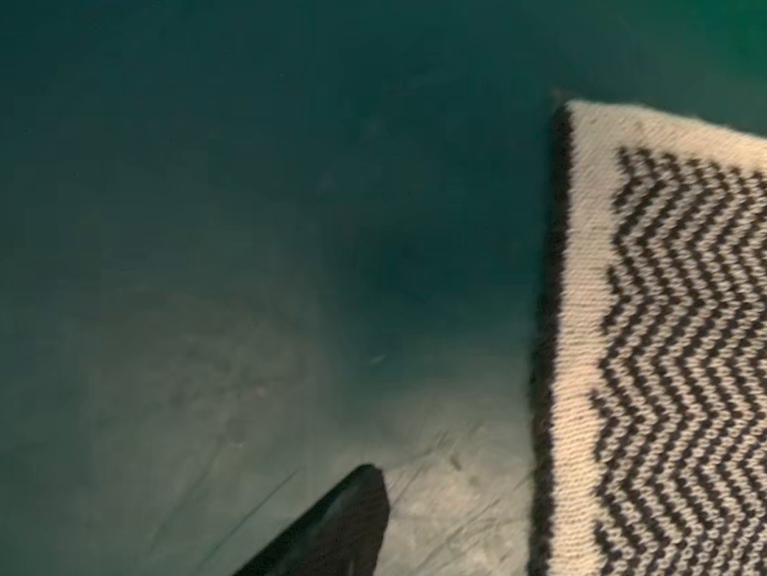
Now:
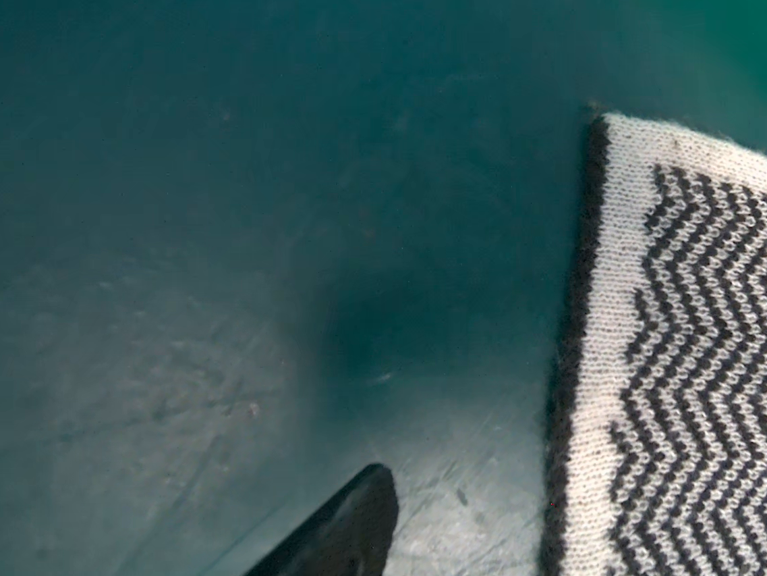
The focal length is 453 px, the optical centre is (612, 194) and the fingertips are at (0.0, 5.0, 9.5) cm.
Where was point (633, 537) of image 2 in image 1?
[619, 493]
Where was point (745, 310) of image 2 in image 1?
[717, 279]
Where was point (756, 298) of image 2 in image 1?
[728, 267]
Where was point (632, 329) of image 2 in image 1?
[606, 303]
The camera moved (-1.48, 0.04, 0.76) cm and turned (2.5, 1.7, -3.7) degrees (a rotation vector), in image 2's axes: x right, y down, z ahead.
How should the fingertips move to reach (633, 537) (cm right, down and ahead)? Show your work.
Match in image 1: (619, 493)
Lens distortion: small
Without the rotation = (619, 493) rotated by (-2.5, -1.7, 3.7) degrees = (585, 522)
Disparity in x = 585 - 633 = -48 px
Pixels from centre = 585 - 612 = -27 px
Depth = (focal length * move right - pixels from centre * move ahead) / disparity = (453 * (-1.48) - (-27) * 0.76) / (-48) = (-670.44 - (-20.52)) / (-48) = -649.92 / (-48) = 13.5 cm
Right of the camera: about 0.6 cm
Down from the camera: about 9.5 cm
From the fingertips = (right, down, depth) - fingertips = (0.6, 9.5, 13.5) - (0.0, 5.0, 9.5) = (0.6, 4.5, 4.0) cm
Would closing now pinch that exact spot? no
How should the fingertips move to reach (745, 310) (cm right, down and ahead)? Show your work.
Match in image 1: (717, 279)
Lens distortion: small
Without the rotation = (717, 279) rotated by (-2.5, -1.7, 3.7) degrees = (698, 305)
Disparity in x = 698 - 745 = -47 px
Pixels from centre = 698 - 612 = 86 px
Depth = (focal length * move right - pixels from centre * move ahead) / disparity = (453 * (-1.48) - 86 * 0.76) / (-47) = (-670.44 - 65.36) / (-47) = -735.8 / (-47) = 15.7 cm
Right of the camera: about 4.6 cm
Down from the camera: about 3.7 cm
From the fingertips = (right, down, depth) - fingertips = (4.6, 3.7, 15.7) - (0.0, 5.0, 9.5) = (4.6, -1.3, 6.2) cm
Would closing now pinch that exact spot? no
